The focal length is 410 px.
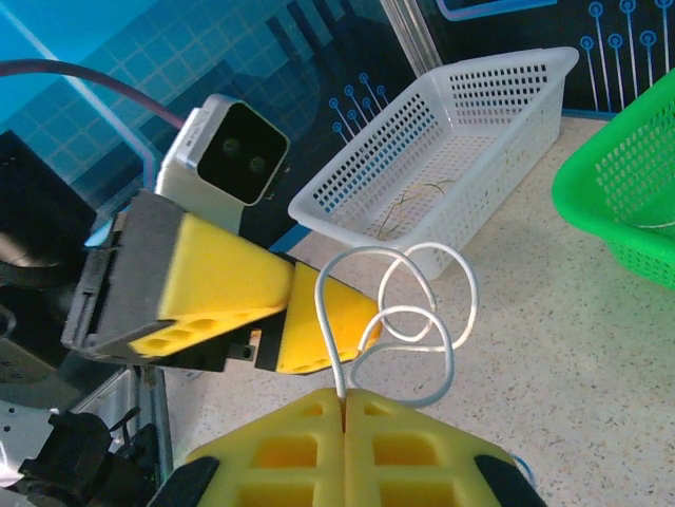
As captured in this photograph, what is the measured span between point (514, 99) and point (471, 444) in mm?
608

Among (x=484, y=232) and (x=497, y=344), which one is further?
(x=484, y=232)

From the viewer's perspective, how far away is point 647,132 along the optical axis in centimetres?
37.0

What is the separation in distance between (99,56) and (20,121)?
144 millimetres

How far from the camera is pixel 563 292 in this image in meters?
0.392

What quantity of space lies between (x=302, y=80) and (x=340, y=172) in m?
0.206

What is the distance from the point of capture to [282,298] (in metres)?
0.132

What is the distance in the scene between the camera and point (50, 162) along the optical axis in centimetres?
60.7

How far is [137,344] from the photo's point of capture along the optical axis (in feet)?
0.449

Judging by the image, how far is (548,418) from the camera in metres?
0.324

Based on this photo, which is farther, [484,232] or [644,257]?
[484,232]

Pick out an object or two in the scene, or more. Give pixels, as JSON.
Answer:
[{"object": "white cable", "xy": [417, 317]}]

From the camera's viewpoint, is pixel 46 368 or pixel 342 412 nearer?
pixel 342 412

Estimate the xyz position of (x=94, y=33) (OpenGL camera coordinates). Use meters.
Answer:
(-0.343, 0.314, -0.572)

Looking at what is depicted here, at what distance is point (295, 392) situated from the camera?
0.490 meters

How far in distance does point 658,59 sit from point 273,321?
525 mm

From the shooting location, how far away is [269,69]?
68.3cm

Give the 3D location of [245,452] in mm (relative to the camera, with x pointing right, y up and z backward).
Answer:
(-15, -31, -66)
